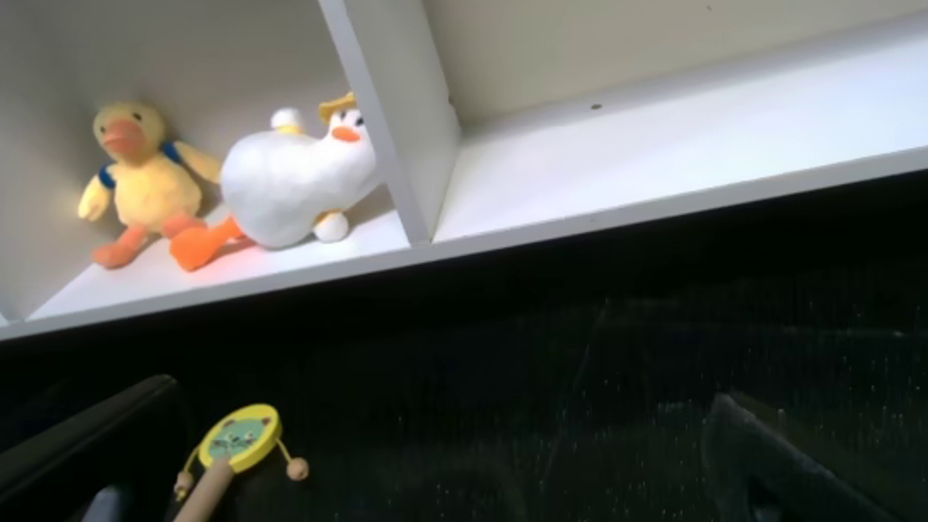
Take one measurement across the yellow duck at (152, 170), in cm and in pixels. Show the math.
True span ≈ 11.4 cm
Edge pixels: (138, 253), (162, 118)
Span in the image = sqrt((162 - 138)^2 + (253 - 118)^2) = 137 px
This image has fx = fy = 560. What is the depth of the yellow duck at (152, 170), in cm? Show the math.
Depth = focal length * true span / span in the image = 560 * 11.4 / 137 = 46.6 cm
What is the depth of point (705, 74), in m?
0.435
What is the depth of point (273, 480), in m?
0.315
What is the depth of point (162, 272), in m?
0.397
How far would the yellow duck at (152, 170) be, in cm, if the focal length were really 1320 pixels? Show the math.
Depth = focal length * true span / span in the image = 1320 * 11.4 / 137 = 109.8 cm
